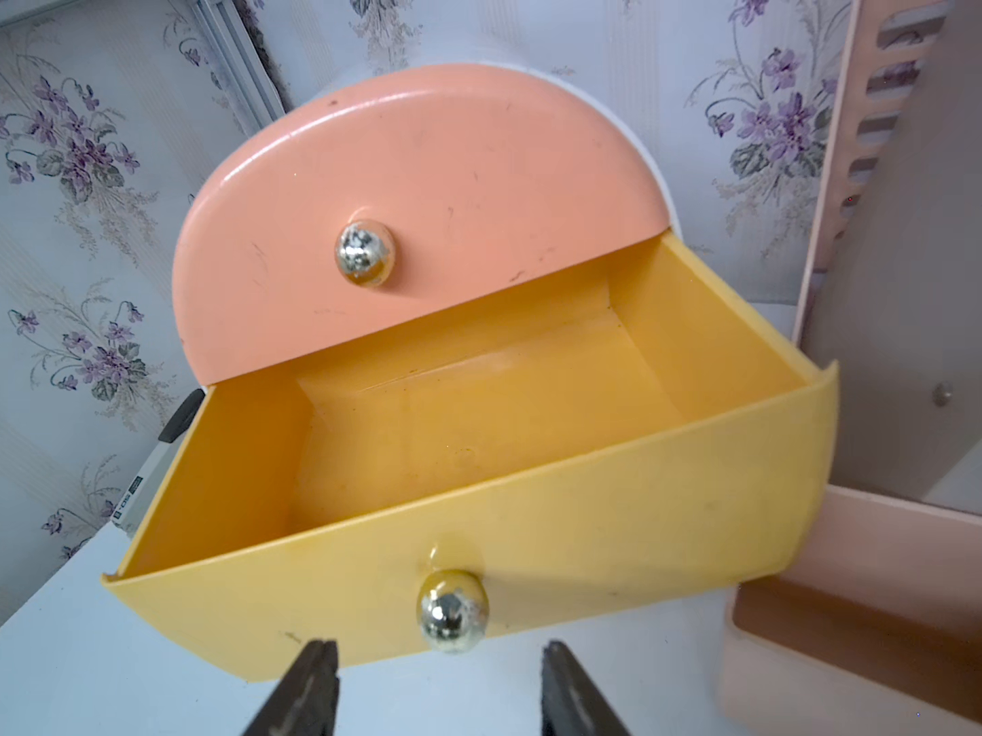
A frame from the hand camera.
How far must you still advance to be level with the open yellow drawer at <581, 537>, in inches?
Roughly 1.6 inches ahead of the tips.
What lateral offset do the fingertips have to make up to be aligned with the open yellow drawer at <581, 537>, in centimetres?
About 4.5 centimetres right.
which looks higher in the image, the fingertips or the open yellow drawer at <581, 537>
The open yellow drawer at <581, 537> is higher in the image.
